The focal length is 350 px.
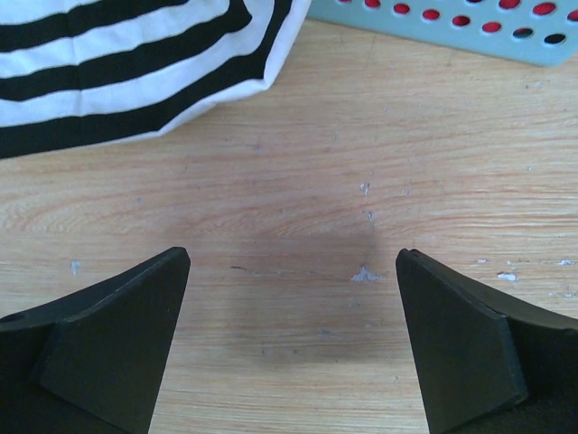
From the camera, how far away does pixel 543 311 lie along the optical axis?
8.2 cm

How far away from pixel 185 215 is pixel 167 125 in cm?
4.8

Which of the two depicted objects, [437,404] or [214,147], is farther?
[214,147]

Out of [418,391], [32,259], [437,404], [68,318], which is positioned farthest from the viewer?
[32,259]

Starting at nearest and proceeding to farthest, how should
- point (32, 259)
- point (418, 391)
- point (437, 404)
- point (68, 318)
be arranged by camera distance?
1. point (68, 318)
2. point (437, 404)
3. point (418, 391)
4. point (32, 259)

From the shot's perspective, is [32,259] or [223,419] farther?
[32,259]

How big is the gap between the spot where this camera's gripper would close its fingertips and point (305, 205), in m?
0.04

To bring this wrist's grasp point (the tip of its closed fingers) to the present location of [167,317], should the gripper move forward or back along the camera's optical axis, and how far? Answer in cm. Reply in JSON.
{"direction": "back", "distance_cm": 2.3}

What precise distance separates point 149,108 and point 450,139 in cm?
15.8

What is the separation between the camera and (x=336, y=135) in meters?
0.18

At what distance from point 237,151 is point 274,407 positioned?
12.4 centimetres

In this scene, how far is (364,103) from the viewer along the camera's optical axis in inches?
7.39

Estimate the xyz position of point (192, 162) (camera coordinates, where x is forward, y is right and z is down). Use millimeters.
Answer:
(185, -51, -29)

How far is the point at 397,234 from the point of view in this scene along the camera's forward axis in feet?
0.56

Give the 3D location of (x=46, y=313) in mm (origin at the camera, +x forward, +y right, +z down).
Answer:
(78, -55, 21)

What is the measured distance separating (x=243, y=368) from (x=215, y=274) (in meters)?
0.04

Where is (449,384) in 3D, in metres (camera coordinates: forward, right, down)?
(0.099, 0.045, 0.047)

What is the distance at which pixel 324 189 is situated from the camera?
0.585 ft

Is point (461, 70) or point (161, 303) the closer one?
point (161, 303)

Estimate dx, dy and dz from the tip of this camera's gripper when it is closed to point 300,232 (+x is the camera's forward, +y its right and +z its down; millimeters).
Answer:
(24, 12, -11)

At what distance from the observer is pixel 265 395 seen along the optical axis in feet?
0.52

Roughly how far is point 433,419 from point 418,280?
4.3cm

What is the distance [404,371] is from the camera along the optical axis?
157mm

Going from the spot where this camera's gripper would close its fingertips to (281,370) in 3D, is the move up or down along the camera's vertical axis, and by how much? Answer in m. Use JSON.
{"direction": "down", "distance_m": 0.051}

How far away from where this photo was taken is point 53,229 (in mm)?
182

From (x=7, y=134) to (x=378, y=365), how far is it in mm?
214

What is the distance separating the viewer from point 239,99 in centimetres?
17.7
